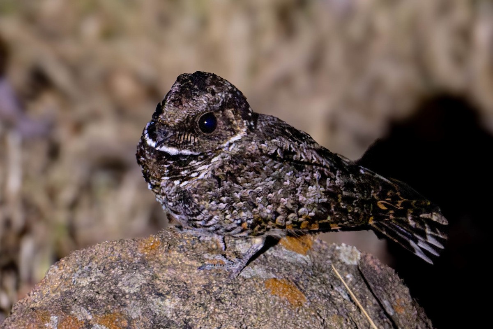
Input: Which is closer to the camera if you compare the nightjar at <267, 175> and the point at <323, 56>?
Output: The nightjar at <267, 175>
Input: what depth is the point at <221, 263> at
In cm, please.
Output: 27.3 cm
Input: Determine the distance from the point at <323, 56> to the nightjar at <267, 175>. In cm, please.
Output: 9.6 cm
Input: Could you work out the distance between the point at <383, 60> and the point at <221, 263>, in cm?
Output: 16.8 cm
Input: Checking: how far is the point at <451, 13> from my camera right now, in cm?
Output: 30.0 cm
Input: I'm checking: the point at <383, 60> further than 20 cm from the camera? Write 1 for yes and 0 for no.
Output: 1
